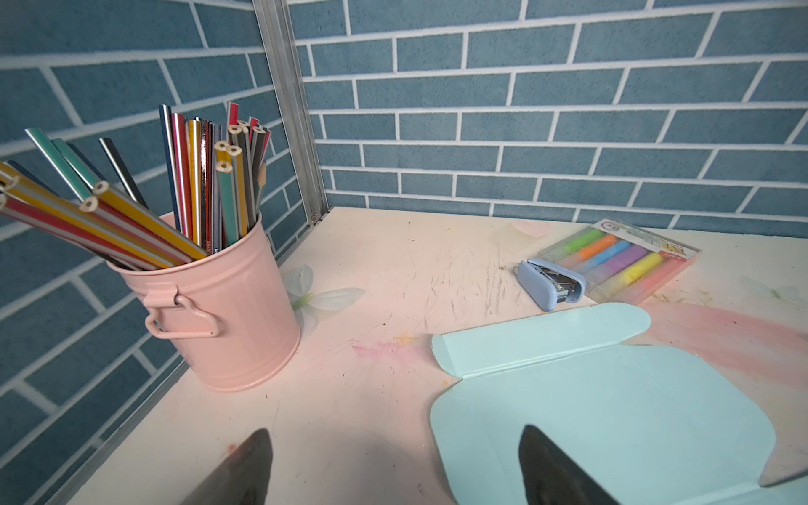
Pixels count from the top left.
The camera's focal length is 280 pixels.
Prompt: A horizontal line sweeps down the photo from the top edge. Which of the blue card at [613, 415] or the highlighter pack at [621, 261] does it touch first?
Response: The highlighter pack

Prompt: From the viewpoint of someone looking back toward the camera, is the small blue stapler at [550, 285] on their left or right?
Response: Left

